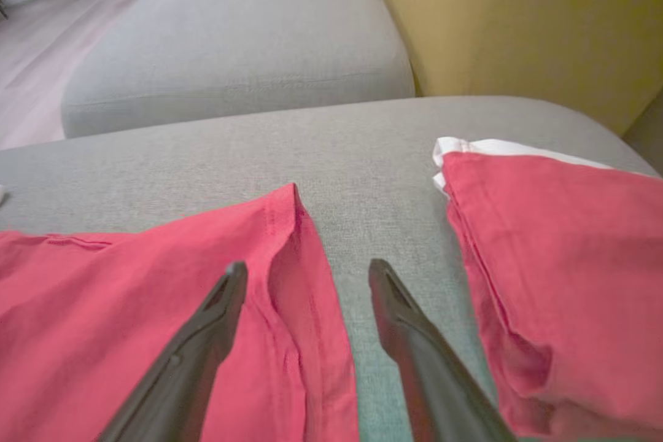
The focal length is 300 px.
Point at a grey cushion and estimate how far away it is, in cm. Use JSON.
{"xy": [200, 59], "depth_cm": 42.2}
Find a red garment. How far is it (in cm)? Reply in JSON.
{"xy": [50, 312], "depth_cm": 16.0}
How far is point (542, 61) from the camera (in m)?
0.35
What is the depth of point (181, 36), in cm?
45.4
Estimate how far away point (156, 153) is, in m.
0.27
